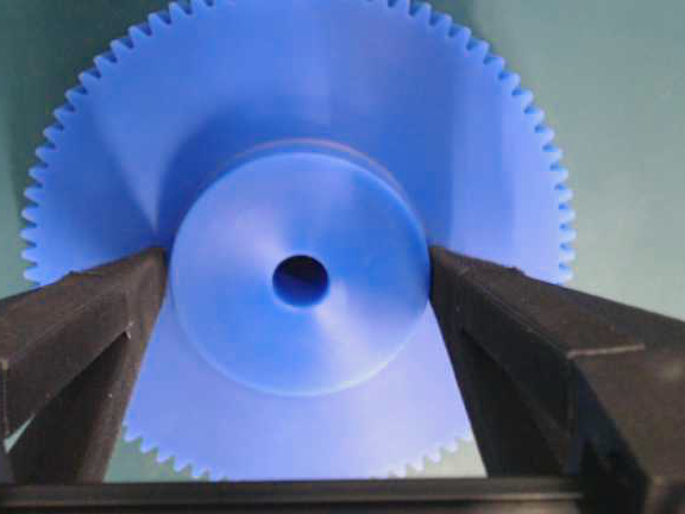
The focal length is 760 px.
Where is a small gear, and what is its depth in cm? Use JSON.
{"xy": [295, 240], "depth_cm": 15.7}
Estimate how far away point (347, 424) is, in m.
0.179
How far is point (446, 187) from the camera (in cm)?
16.4
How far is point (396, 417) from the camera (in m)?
0.179
